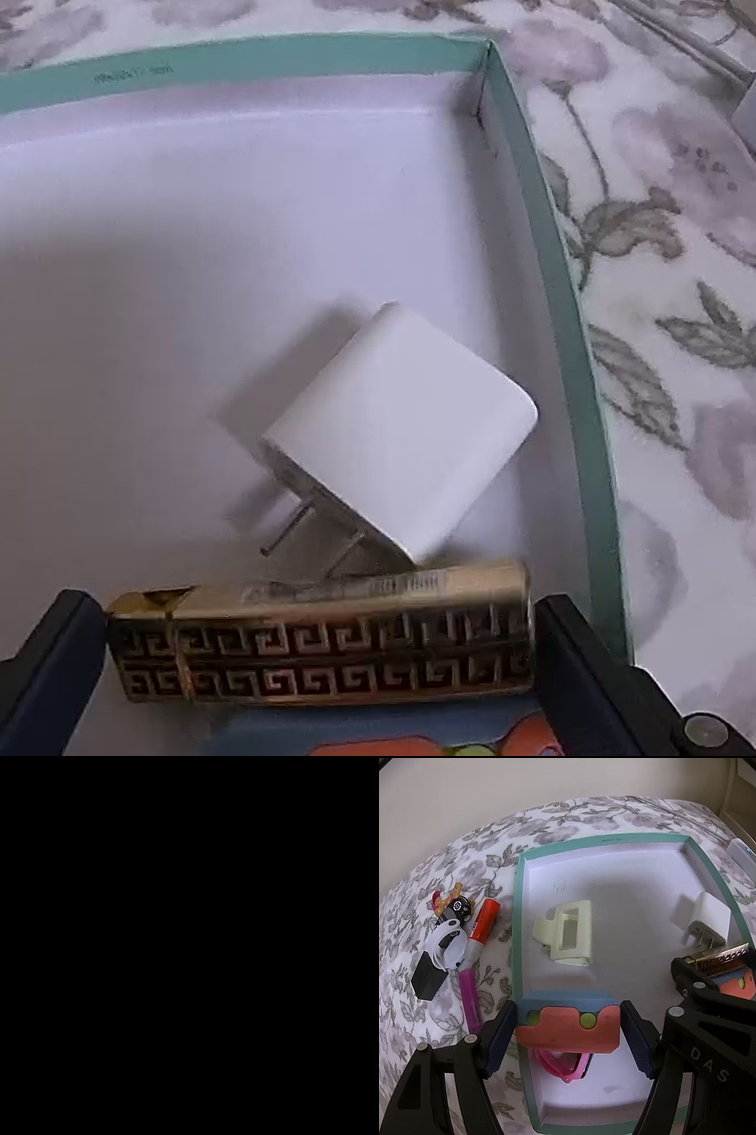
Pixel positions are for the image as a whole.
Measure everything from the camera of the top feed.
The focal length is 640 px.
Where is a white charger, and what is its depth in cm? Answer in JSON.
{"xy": [400, 430], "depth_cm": 12.3}
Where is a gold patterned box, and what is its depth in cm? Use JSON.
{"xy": [326, 647], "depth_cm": 10.7}
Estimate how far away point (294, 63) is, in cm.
17.9
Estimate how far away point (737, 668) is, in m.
0.13
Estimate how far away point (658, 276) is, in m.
0.17
